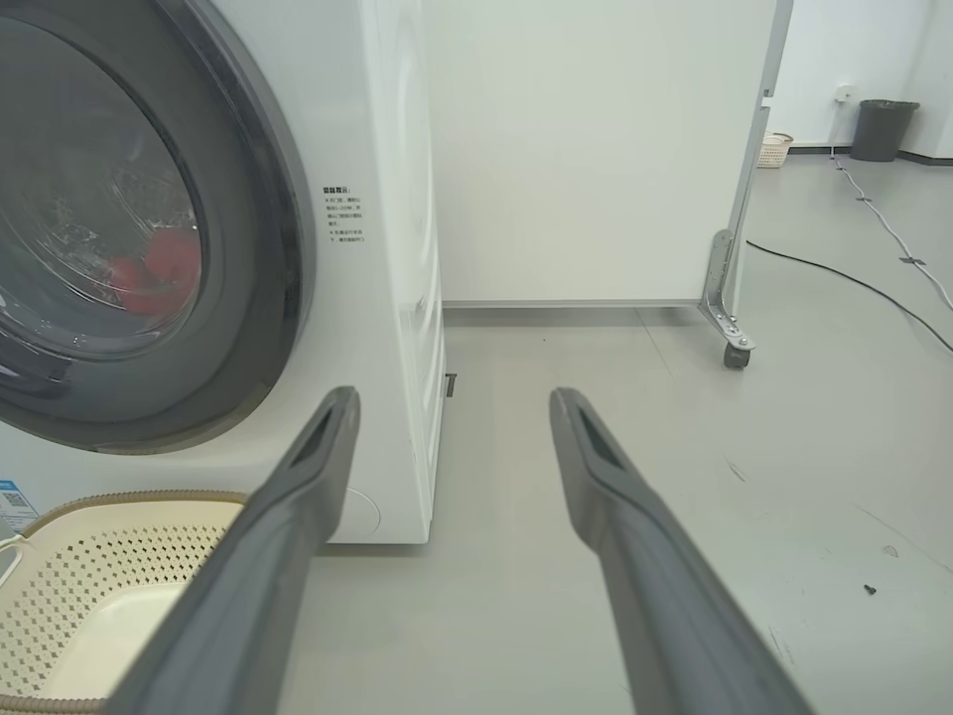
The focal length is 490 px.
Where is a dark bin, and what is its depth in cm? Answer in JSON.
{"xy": [883, 115], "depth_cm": 220.8}
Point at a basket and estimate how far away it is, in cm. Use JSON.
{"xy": [44, 646], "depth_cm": 51.3}
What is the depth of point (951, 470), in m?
0.697
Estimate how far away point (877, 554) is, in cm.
59.7
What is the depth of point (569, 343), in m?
1.093
